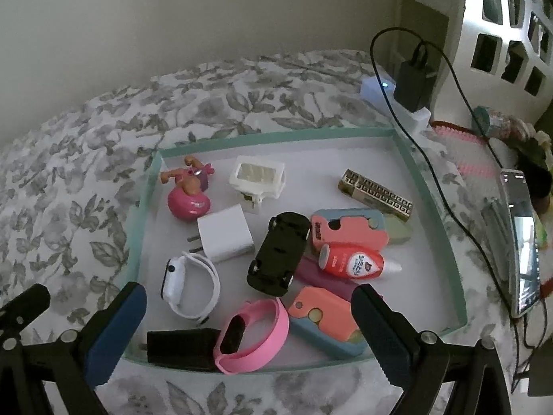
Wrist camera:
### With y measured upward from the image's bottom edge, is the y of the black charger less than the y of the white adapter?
yes

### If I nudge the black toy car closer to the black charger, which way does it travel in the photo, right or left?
left

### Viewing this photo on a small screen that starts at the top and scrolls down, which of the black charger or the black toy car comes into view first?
the black toy car

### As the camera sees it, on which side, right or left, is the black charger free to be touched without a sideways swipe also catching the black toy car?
left

